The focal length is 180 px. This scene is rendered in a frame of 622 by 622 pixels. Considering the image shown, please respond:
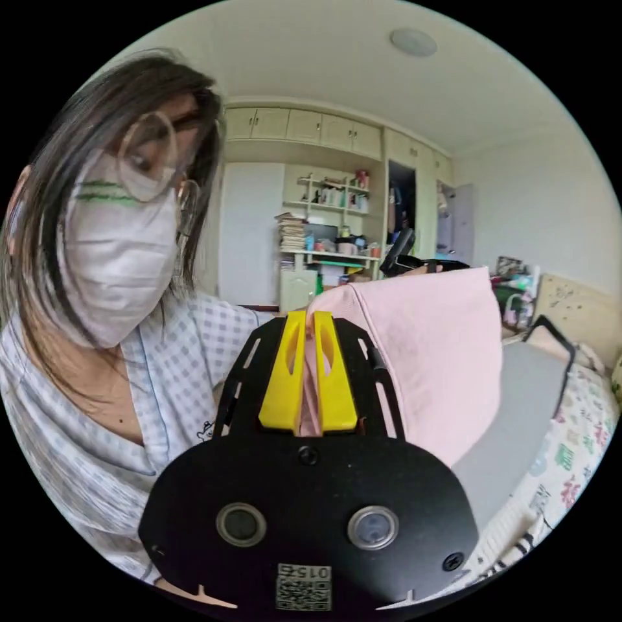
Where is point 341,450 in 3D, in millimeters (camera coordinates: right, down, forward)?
(9, 41, 45)

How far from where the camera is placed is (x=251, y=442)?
0.047 m

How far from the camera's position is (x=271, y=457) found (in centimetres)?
4.3

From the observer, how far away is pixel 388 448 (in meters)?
0.044

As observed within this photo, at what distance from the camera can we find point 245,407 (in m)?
0.061

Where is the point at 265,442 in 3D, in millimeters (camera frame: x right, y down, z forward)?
(-14, 40, 47)

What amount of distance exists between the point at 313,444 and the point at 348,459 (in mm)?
12

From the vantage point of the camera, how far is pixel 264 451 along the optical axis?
0.045m

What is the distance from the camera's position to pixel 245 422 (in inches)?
2.24

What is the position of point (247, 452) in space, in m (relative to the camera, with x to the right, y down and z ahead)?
(-0.020, 0.042, 0.044)

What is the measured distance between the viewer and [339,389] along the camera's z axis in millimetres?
70

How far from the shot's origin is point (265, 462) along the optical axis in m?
0.042

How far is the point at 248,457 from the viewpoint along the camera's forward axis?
43 mm
